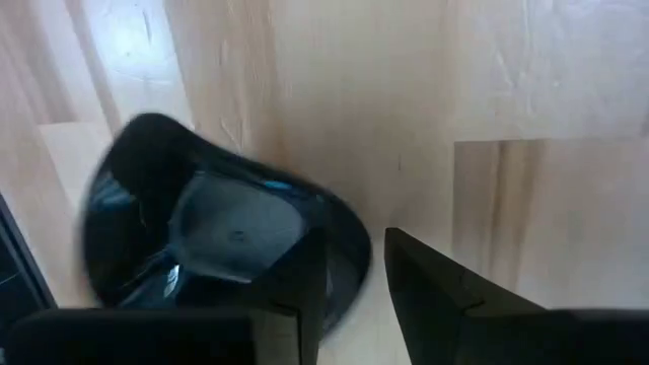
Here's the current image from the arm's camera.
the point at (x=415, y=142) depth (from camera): 10 cm
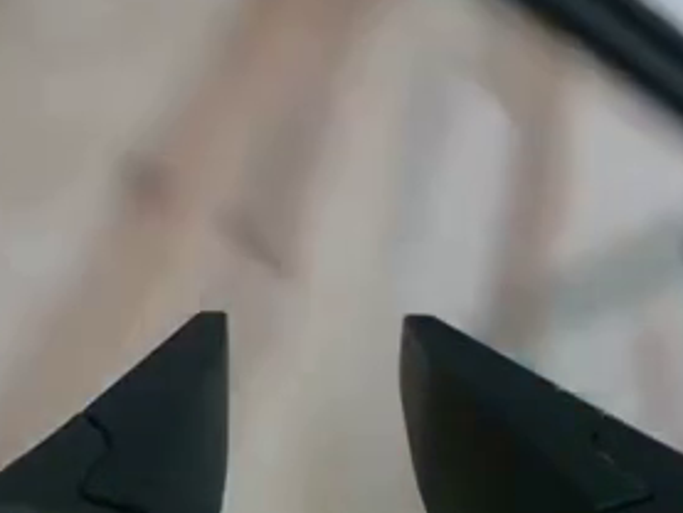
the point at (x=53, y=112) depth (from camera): 29 cm
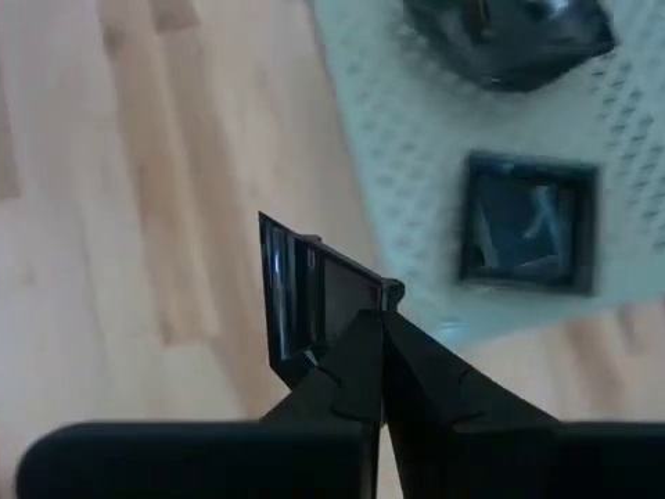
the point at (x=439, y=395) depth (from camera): 6 cm
